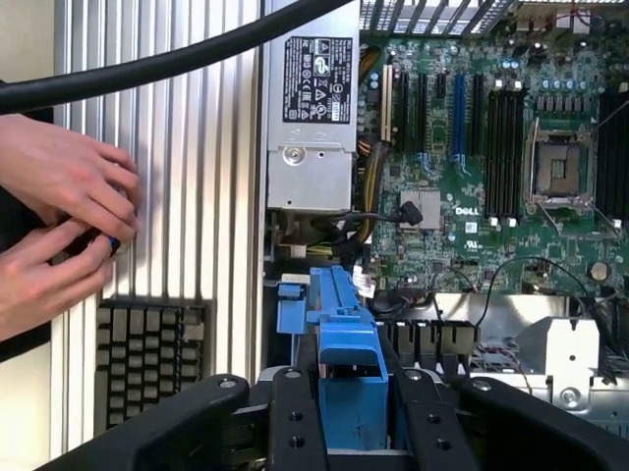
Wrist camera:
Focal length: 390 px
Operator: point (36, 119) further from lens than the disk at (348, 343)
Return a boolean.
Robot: True
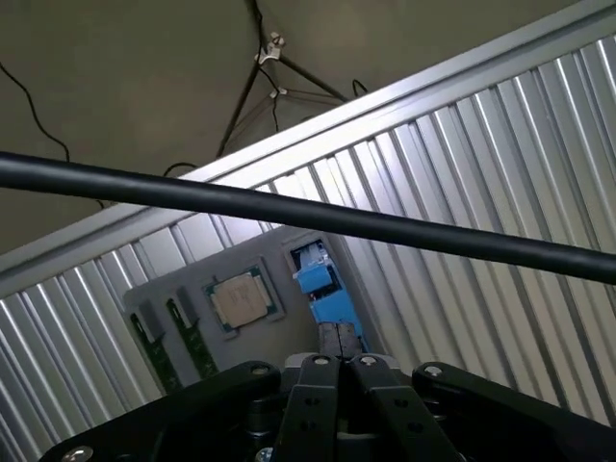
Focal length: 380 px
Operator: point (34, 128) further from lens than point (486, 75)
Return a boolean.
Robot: True
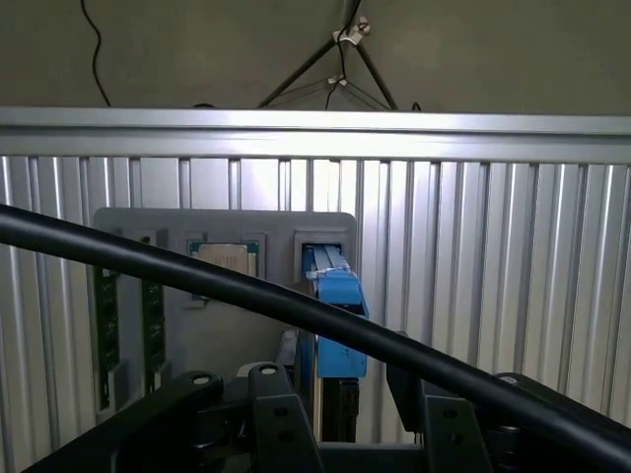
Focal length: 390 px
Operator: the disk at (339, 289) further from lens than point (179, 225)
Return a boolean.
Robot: False
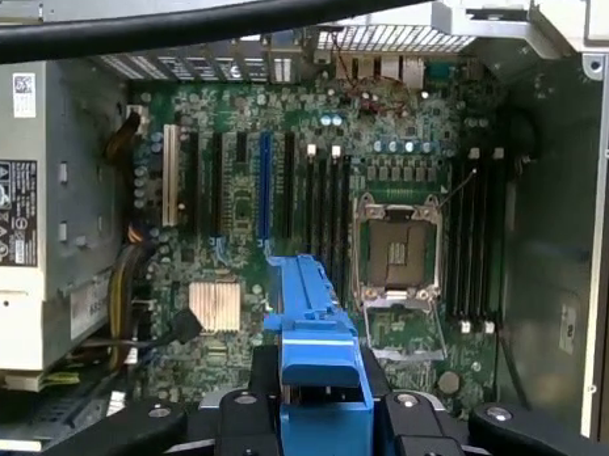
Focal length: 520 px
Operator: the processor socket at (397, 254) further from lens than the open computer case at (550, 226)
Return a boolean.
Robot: True
